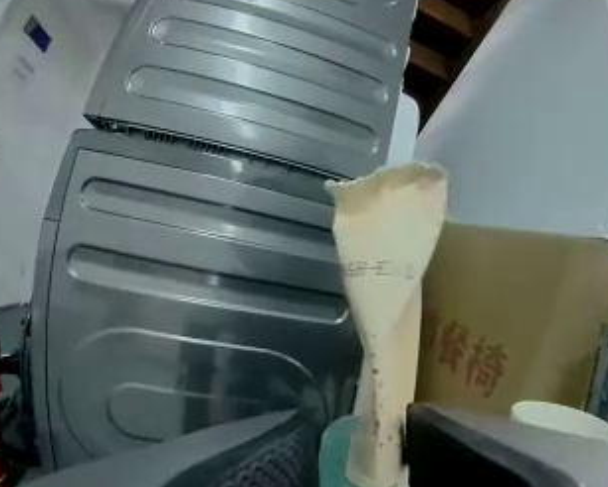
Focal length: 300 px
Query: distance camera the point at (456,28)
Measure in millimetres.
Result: 1278
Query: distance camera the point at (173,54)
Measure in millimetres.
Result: 407
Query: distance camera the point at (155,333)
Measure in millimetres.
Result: 397
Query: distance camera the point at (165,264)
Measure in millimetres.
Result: 403
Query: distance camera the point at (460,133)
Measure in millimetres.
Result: 1577
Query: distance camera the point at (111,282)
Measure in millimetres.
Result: 388
